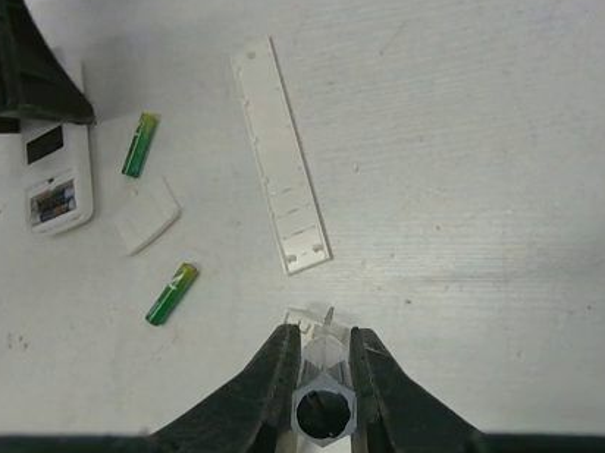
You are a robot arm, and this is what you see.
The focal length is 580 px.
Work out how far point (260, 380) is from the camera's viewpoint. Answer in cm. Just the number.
10.2
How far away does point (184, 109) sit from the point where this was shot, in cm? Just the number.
38.6
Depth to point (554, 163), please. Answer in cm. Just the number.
27.7
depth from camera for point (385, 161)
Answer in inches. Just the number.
12.4
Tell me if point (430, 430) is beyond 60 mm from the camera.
Yes
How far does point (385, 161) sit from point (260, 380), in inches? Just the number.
9.0
